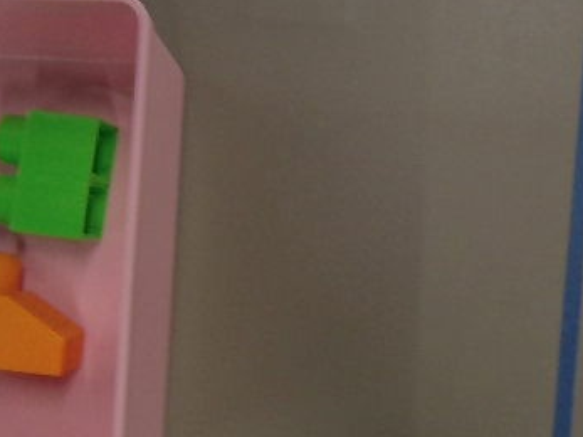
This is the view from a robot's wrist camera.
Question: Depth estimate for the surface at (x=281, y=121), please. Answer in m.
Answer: 0.428

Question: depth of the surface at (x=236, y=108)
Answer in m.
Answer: 0.431

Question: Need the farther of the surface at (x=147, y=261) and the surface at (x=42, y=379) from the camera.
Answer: surface at (x=42, y=379)

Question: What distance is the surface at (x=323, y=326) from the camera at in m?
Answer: 0.424

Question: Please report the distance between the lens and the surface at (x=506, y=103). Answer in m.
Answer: 0.415

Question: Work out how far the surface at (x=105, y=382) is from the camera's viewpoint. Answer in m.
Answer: 0.436

